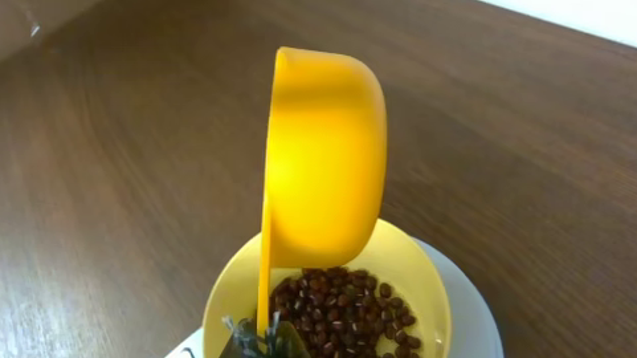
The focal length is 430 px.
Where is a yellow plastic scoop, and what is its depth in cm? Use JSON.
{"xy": [326, 138], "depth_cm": 10.5}
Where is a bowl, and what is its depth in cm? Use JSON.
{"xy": [395, 259], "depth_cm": 23.2}
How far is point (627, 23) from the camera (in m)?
0.349
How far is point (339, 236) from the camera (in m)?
0.108
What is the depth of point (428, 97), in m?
0.394
